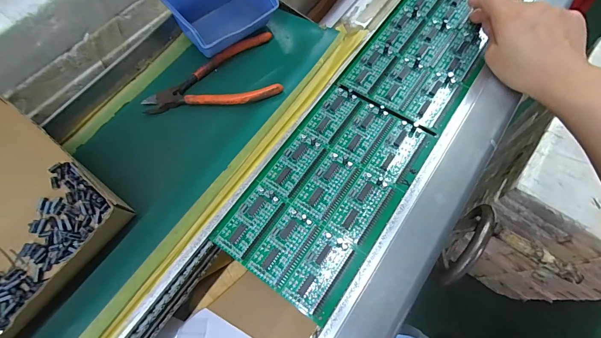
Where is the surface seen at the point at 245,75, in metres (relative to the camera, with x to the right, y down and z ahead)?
(-0.064, -0.108, 0.354)

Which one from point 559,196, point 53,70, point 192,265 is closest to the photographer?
point 192,265

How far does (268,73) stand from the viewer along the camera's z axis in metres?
0.355

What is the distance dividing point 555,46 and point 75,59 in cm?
54.2

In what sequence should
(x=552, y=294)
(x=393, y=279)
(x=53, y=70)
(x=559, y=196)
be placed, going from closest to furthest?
(x=393, y=279) < (x=53, y=70) < (x=559, y=196) < (x=552, y=294)

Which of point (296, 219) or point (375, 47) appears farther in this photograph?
point (375, 47)

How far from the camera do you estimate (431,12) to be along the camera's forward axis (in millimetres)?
378

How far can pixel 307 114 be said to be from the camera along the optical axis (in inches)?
12.81

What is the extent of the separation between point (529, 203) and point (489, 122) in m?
0.348

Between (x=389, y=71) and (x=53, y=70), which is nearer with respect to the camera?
(x=389, y=71)

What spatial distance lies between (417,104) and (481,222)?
0.444 feet

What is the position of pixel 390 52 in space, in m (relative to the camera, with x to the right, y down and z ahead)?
(0.104, -0.135, 0.356)

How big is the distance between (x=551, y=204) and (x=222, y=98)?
22.07 inches

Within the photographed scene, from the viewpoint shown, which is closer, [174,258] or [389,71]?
[174,258]

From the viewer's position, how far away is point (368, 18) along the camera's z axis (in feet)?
1.205

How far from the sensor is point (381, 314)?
0.236 meters

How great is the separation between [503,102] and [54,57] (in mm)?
525

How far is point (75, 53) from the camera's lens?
1.310ft

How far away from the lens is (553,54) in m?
0.271

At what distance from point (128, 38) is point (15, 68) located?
139mm

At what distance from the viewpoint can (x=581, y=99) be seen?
0.851 ft

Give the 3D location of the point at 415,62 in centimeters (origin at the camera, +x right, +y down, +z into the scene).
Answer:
(13.0, -12.0, 34.6)

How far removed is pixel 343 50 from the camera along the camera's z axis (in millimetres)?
345
